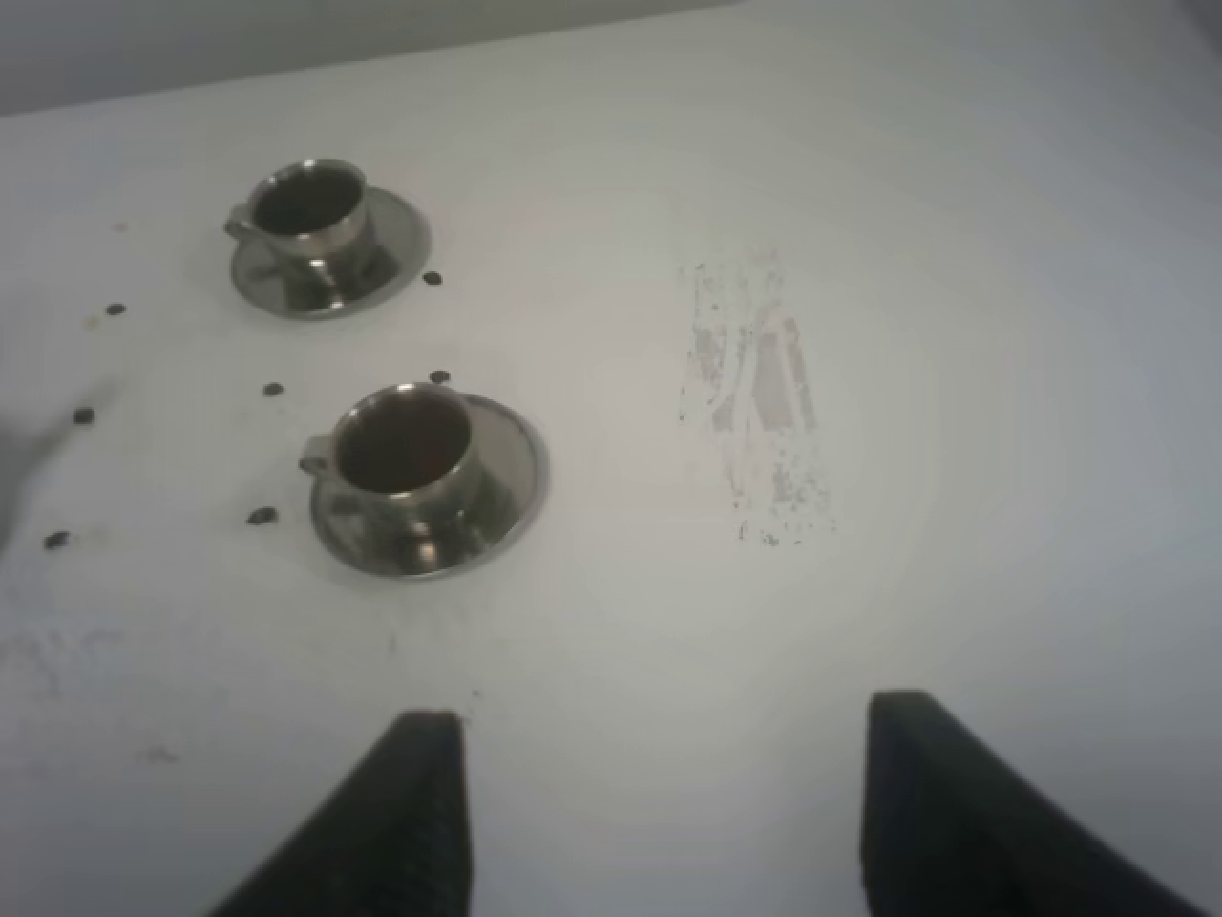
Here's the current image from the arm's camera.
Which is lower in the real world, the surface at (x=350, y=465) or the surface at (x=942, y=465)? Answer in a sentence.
It's the surface at (x=942, y=465).
